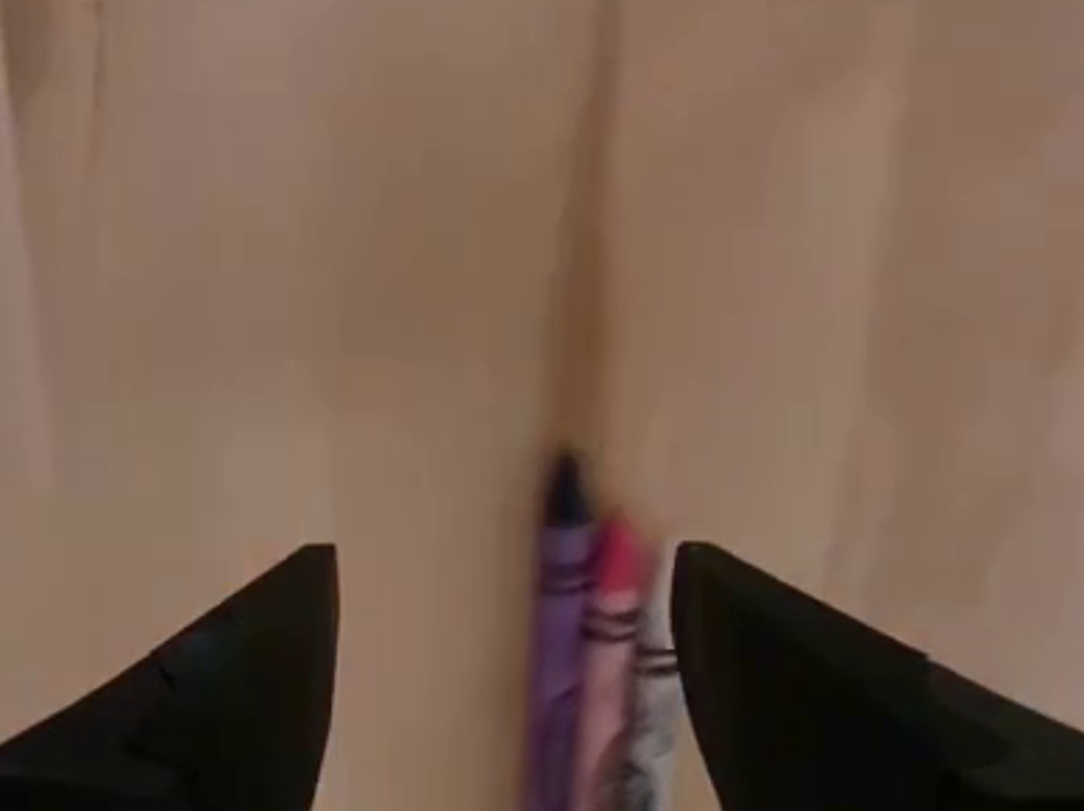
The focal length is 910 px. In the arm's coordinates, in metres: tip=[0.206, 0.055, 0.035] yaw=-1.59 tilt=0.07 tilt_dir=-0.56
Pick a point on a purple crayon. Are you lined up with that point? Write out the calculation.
Purple crayon: at (567, 553)
Where the gripper would land: (481, 449)
Gap right in the image ≈ 0.015 m
Gap up in the image ≈ -0.019 m
Image right, in the arm's axes = (cos(yaw), sin(yaw)) = (cos(-1.59), sin(-1.59)) = (-0.019, -1.000)
Image up, in the arm's axes = (-sin(yaw), cos(yaw)) = (1.000, -0.019)
Move = gap right * image right + gap up * image up = 0.015 * (-0.019, -1.000) + (-0.019) * (1.000, -0.019) = (-0.019, -0.015) m
New position = tip + move = (0.206, 0.055) + (-0.019, -0.015) = (0.187, 0.040) m
Length of the move = sqrt((-0.019)^2 + (-0.015)^2) = 0.024 m
Lined up (within 0.02 m)? 0.024 >= 0.02, so no
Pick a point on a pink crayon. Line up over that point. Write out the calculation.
Pink crayon: at (608, 625)
Where the gripper would land: (481, 449)
Gap right in the image ≈ 0.025 m
Gap up in the image ≈ -0.034 m
Image right, in the arm's axes = (cos(yaw), sin(yaw)) = (cos(-1.59), sin(-1.59)) = (-0.019, -1.000)
Image up, in the arm's axes = (-sin(yaw), cos(yaw)) = (1.000, -0.019)
Move = gap right * image right + gap up * image up = 0.025 * (-0.019, -1.000) + (-0.034) * (1.000, -0.019) = (-0.034, -0.024) m
New position = tip + move = (0.206, 0.055) + (-0.034, -0.024) = (0.172, 0.031) m
Length of the move = sqrt((-0.034)^2 + (-0.024)^2) = 0.042 m
Lined up to begin with (within 0.02 m)? 0.042 >= 0.02, so no
